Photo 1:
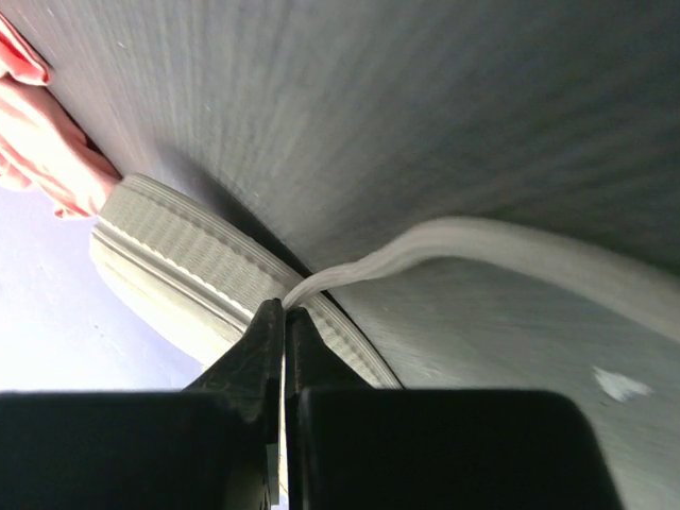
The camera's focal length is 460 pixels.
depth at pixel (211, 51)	3 inches
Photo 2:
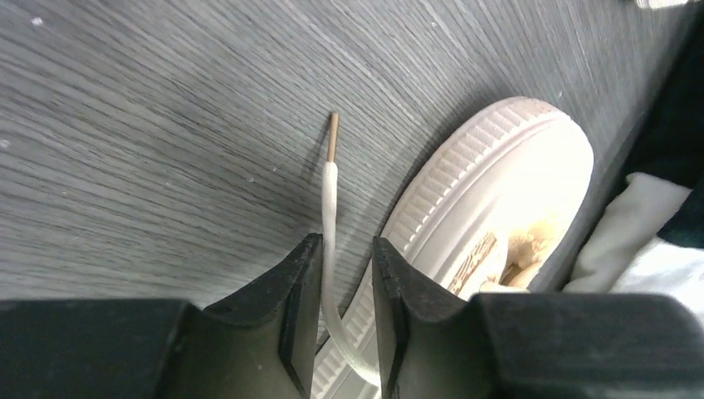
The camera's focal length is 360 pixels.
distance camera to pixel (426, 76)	6 inches
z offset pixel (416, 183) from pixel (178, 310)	5 inches
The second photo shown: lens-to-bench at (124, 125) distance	4 inches
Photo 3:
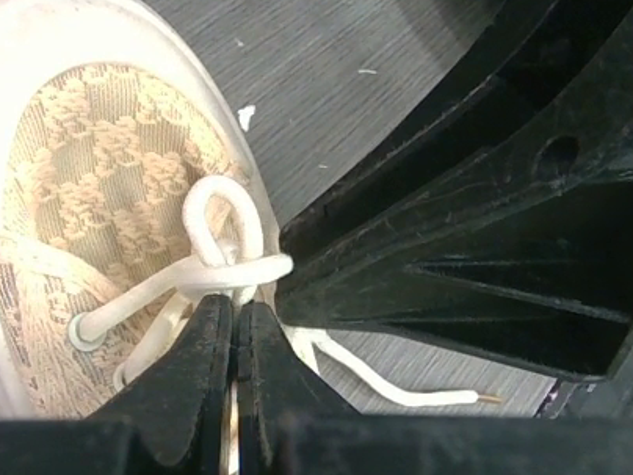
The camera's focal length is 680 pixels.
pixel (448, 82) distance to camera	6 inches
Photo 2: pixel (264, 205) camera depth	5 inches
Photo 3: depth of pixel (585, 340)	7 inches
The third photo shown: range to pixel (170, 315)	6 inches
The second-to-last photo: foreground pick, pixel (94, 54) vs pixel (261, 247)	Pixel (94, 54)
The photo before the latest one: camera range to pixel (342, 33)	5 inches
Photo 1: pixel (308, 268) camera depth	6 inches
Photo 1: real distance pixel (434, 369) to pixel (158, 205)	4 inches
